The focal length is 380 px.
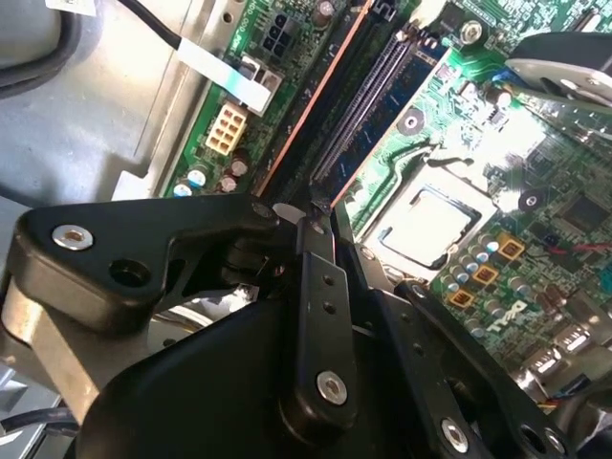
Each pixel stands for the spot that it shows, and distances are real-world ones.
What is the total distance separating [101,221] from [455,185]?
0.490ft

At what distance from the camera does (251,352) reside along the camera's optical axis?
0.072 m

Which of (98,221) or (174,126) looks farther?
(174,126)

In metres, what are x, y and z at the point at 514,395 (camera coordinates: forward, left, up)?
(0.087, -0.049, -0.039)

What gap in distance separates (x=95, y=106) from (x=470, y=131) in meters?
0.171

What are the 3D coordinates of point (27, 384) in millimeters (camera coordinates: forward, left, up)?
(164, 122, -69)

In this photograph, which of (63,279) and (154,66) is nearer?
(63,279)

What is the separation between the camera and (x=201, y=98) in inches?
6.52

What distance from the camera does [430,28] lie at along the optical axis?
133 mm

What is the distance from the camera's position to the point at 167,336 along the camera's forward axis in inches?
9.11

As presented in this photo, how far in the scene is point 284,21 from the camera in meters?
0.130

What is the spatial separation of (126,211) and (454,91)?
0.137 meters

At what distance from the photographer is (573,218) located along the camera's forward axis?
0.618 ft

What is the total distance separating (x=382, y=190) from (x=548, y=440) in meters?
0.119

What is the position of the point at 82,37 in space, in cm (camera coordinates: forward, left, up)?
(15.9, 9.4, 8.1)

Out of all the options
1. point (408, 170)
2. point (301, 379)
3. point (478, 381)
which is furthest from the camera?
point (408, 170)

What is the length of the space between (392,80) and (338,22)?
1.19 inches

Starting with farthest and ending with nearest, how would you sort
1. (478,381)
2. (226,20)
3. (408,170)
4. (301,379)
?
1. (408,170)
2. (226,20)
3. (478,381)
4. (301,379)

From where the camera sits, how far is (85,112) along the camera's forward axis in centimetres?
17.4

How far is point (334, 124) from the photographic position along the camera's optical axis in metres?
0.157

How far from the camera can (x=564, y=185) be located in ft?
0.591

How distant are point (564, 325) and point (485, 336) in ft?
0.153
